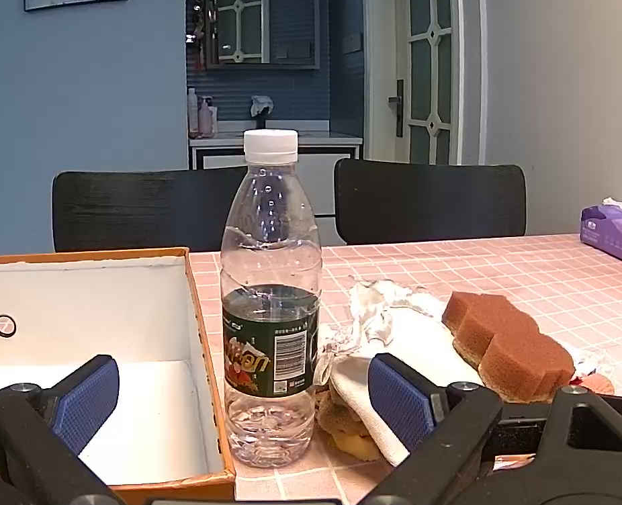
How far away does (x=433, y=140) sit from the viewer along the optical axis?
73.96 inches

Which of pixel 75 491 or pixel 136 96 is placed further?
pixel 136 96

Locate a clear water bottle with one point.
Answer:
[271,305]

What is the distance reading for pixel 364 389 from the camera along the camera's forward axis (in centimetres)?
31.9

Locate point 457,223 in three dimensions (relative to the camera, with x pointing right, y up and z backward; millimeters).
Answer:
(288, 55, -961)

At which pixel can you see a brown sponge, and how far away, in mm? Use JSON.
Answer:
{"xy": [506, 342], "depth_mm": 359}

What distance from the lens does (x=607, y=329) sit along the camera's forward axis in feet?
1.813

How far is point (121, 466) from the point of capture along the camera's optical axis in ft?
1.036

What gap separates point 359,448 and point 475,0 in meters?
1.373

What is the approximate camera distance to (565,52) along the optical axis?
1014 millimetres

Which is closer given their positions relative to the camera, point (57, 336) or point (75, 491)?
point (75, 491)

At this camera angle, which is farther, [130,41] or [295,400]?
[130,41]

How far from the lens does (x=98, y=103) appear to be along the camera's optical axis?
183.2 centimetres

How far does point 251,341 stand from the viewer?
0.989 ft

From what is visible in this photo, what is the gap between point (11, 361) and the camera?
0.410 metres

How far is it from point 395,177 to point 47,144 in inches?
60.37

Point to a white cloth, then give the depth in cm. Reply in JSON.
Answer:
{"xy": [402, 339], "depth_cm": 35.4}

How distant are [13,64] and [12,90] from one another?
108 millimetres

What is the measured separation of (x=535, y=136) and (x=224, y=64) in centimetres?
173.5

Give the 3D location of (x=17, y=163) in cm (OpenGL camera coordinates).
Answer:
(-120.7, 37.1, -180.7)
